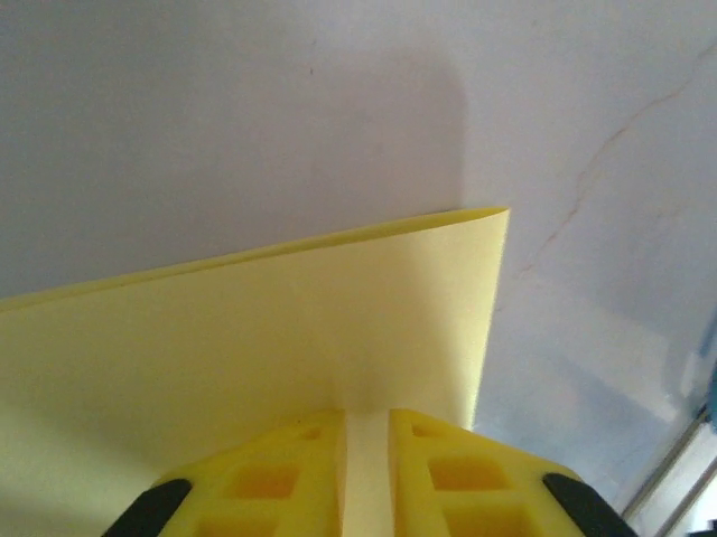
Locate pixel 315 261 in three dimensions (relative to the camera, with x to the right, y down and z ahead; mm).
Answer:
(-8, -1, 76)

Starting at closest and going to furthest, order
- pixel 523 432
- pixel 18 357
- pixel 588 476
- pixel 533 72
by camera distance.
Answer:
pixel 18 357 → pixel 533 72 → pixel 523 432 → pixel 588 476

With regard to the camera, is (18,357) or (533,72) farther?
(533,72)

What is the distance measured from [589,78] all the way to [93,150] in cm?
9.5

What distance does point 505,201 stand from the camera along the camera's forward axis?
9.6cm

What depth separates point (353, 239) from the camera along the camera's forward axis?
0.258 ft

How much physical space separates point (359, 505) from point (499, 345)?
0.180 feet

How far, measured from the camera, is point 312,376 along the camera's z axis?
0.087 metres

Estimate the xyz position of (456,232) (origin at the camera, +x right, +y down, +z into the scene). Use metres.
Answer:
(0.020, -0.007, 0.090)

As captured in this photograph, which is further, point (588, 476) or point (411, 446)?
point (588, 476)

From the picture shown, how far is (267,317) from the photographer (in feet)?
0.250

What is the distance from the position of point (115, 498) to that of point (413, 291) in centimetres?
6.6

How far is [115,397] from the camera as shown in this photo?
0.069 m

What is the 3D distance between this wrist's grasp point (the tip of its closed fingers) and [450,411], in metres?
0.033

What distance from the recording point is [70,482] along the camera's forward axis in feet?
0.233

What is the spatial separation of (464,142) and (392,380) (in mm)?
53

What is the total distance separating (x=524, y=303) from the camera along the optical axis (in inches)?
4.51

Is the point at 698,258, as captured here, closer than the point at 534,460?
No

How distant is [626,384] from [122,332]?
0.178 meters

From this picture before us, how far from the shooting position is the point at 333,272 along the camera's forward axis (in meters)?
0.079

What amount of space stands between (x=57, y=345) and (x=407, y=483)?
53 millimetres

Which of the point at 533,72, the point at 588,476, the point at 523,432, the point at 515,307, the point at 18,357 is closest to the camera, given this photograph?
the point at 18,357

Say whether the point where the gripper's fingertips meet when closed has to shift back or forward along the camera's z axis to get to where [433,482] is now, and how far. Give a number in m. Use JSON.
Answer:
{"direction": "back", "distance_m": 0.031}

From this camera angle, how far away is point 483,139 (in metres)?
0.086

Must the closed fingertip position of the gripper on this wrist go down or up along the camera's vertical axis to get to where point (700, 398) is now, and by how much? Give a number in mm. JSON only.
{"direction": "down", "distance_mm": 33}

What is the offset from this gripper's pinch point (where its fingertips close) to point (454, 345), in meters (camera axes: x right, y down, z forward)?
(0.021, -0.016, 0.012)

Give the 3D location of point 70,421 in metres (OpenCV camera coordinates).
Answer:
(-0.044, 0.024, 0.067)
